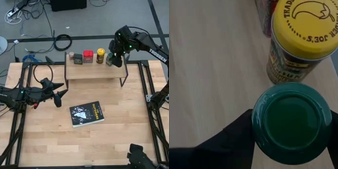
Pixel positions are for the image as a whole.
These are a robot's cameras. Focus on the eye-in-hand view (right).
* **the yellow-topped jar located at (307,36) in-plane fingertip correction:** Right: 0.9 cm and up: 5.2 cm
* **the yellow-topped jar located at (307,36) depth (from camera):** 9.5 cm
